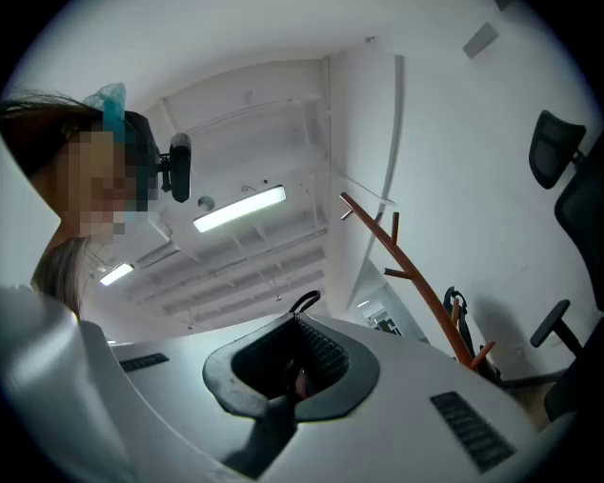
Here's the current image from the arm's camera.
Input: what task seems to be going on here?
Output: it's not clear what the task is, but a person with a device strapped to their head is leaning in beside a pale surface.
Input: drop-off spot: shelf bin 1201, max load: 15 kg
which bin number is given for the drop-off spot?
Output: the drop-off spot is shelf bin 1201.
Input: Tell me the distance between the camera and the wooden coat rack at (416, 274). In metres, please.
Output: 0.29
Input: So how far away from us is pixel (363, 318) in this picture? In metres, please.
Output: 3.96
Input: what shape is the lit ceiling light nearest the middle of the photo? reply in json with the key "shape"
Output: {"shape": "long rectangle"}
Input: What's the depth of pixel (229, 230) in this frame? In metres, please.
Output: 2.24
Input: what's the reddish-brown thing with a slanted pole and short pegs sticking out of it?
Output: it looks like a wooden coat rack.
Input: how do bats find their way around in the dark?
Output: most bats use echolocation, making high-pitched calls and listening for the echoes.
